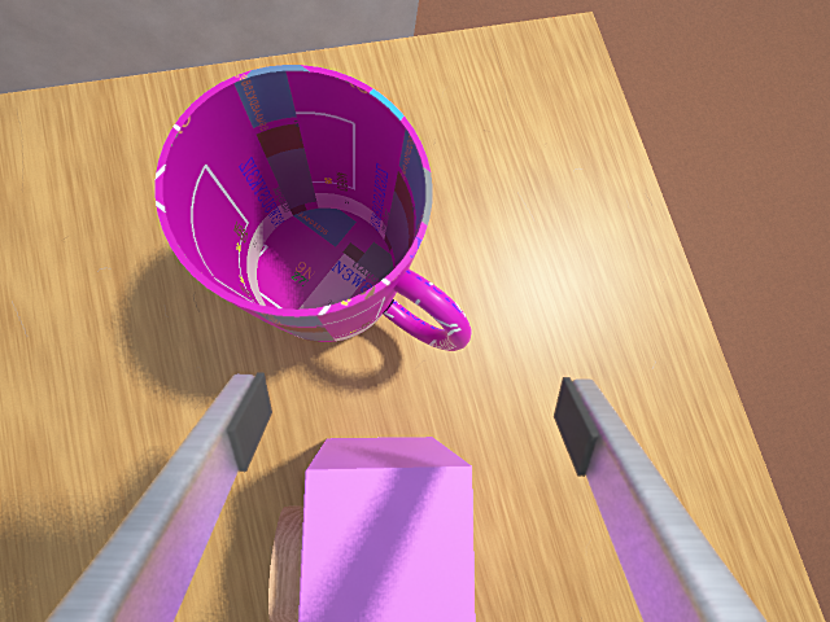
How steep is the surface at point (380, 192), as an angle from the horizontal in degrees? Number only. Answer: 88
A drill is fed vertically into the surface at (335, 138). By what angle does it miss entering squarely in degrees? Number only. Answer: 89
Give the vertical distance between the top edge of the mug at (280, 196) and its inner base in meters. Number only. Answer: 0.107
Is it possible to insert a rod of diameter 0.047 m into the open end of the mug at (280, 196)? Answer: Yep
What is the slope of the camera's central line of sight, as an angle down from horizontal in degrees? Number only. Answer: 78
